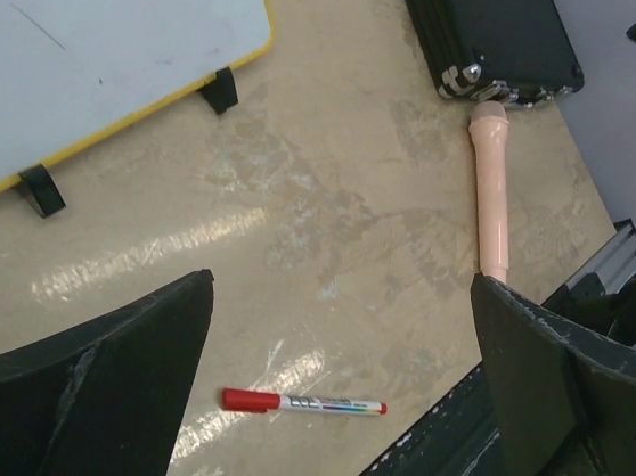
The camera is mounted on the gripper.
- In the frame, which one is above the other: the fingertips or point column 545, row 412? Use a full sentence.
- In the frame, the fingertips are above point column 545, row 412.
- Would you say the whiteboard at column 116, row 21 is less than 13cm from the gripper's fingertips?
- no
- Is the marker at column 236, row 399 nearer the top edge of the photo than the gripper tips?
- No.
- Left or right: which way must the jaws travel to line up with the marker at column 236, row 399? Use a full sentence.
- To line up with the marker, the gripper must shift left.
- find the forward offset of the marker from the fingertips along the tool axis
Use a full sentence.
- The axial distance from the jaws to the marker is 2.4cm.
